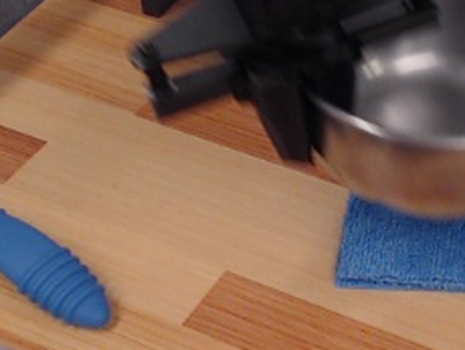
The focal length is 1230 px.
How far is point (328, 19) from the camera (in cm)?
39.6
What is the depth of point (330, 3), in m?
0.39
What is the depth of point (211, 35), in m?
0.39
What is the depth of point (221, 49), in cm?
39.1
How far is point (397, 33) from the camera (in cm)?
42.3
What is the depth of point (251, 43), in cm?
39.2
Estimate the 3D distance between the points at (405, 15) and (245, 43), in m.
0.06
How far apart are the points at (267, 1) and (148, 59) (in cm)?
4.3
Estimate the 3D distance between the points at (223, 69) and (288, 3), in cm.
3.8
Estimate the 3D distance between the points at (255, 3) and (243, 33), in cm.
1.5
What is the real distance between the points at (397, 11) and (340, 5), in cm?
2.9
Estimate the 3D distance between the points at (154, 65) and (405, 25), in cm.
8.8
